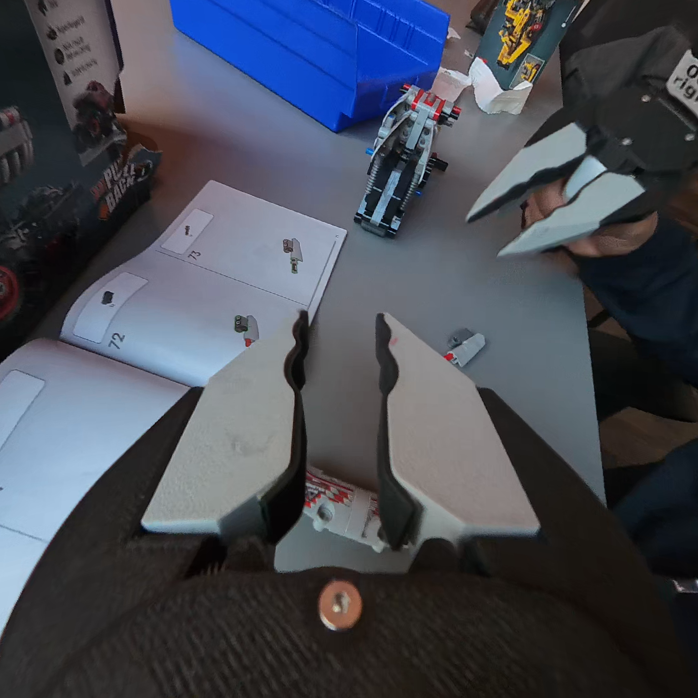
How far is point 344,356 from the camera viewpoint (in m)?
0.256

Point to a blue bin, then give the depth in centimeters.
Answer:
(299,17), 35.9 centimeters

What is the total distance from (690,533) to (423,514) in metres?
0.313

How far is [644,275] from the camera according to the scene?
0.336 metres

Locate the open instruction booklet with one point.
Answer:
(214, 281)

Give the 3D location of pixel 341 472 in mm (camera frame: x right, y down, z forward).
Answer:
(-5, 72, 209)

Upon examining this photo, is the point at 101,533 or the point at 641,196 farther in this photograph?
the point at 641,196

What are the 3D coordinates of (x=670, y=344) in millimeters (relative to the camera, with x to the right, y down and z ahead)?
(311, -3, 361)

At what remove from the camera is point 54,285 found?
0.211 metres

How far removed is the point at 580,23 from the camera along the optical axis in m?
1.115

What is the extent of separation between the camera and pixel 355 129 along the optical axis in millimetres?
444

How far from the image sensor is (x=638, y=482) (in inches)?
12.57

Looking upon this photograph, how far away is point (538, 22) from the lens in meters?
0.612

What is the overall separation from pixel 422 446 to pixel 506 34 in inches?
32.64

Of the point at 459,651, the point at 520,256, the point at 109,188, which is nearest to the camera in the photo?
the point at 459,651

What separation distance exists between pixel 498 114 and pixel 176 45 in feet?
1.591

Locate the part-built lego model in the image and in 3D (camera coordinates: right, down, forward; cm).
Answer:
[403, 162], at (4.4, -15.3, 30.5)

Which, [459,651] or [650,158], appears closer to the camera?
[459,651]

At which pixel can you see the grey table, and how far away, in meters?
(451, 281), 0.333 meters

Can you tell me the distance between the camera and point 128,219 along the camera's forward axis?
26.9 centimetres

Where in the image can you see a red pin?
(451, 358)

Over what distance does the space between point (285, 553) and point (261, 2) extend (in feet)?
1.625
